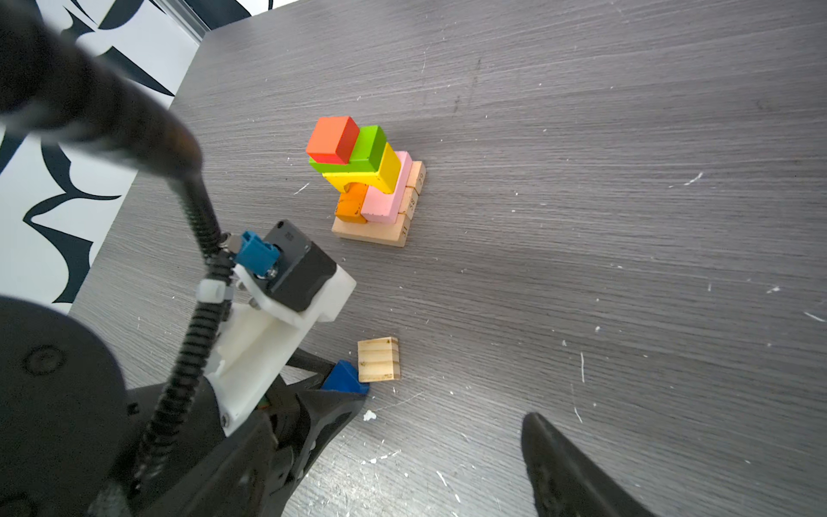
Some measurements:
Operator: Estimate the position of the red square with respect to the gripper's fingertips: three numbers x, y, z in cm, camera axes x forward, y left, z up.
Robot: (11.6, 4.5, 13.2)
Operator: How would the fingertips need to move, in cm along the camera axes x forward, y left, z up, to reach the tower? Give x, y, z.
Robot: (14.1, 2.3, 11.1)
